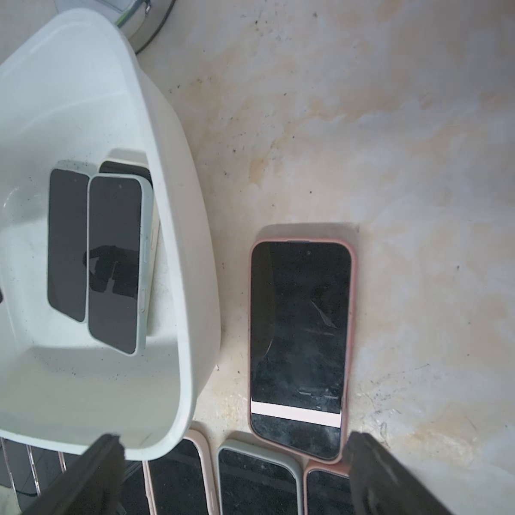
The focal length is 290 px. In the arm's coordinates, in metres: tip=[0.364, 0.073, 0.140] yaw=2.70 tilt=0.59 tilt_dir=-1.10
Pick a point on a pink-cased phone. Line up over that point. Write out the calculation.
Pink-cased phone: pixel (344, 243)
Going straight down, the gripper lands at: (318, 332)
Offset right in the picture ≈ 0.014 m
Offset up in the picture ≈ 0.056 m
Picture right, in the arm's axes = (cos(yaw), sin(yaw)) = (cos(2.70), sin(2.70)) = (-0.904, 0.427)
Picture up, in the arm's axes = (-sin(yaw), cos(yaw)) = (-0.427, -0.904)
Move = offset right × picture right + offset up × picture up = 0.014 × (-0.904, 0.427) + 0.056 × (-0.427, -0.904) = (-0.037, -0.045) m
New position = tip + move = (0.364, 0.073) + (-0.037, -0.045) = (0.327, 0.028) m
Length of the move = √((-0.037)² + (-0.045)²) = 0.058 m
Lined up before the move (within 0.02 m)? 0.058 ≥ 0.02, so no
